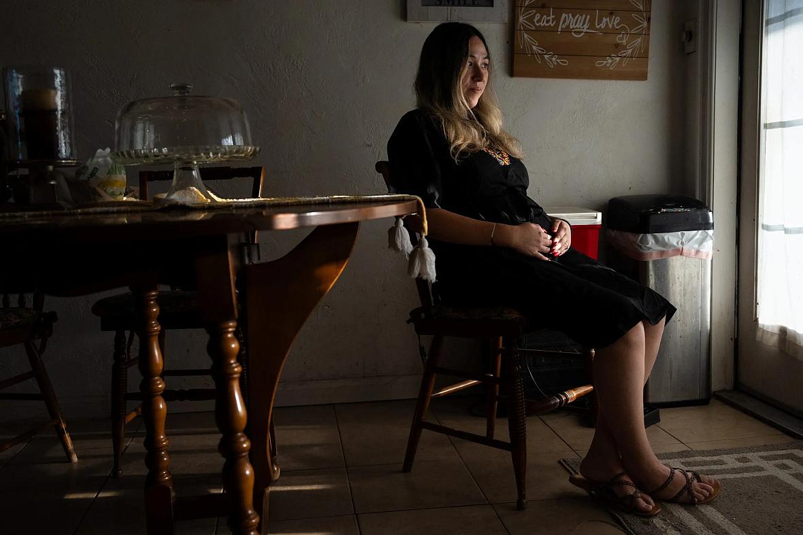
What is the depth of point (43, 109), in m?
1.525
